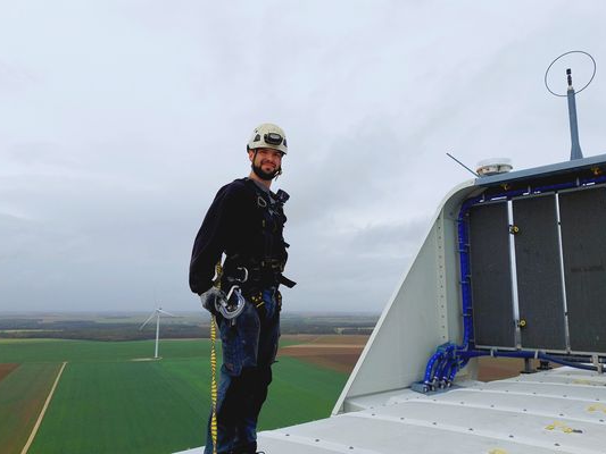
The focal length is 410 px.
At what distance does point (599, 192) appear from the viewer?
20.0 feet

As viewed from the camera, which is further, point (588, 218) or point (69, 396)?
point (69, 396)

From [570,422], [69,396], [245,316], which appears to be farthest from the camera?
[69,396]

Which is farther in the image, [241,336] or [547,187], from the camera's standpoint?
[547,187]

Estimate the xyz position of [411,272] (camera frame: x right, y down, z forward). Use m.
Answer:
(1.70, 0.73, 6.56)

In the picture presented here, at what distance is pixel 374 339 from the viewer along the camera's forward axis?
5.89 metres

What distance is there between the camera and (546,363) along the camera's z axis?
774cm

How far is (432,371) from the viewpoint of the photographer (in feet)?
20.6

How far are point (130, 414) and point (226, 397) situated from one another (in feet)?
97.3

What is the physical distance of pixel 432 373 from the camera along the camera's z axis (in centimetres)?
625

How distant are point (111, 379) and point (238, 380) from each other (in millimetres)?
42820

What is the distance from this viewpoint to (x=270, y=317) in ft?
9.07

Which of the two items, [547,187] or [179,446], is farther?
[179,446]

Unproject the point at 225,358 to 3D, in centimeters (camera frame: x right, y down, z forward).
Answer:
(-50, 84, 264)

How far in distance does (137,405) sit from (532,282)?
30.4 meters

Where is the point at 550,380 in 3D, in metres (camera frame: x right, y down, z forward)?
(3.78, 2.35, 6.41)

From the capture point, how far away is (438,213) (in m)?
7.04

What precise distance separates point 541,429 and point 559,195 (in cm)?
394

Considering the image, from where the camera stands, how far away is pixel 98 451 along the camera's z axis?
20.8 m

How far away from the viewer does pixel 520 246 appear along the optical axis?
6.78 m

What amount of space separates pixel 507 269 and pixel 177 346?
7000 cm

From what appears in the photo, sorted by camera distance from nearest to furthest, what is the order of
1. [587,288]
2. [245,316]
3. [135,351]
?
[245,316] < [587,288] < [135,351]

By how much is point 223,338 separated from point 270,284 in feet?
1.53
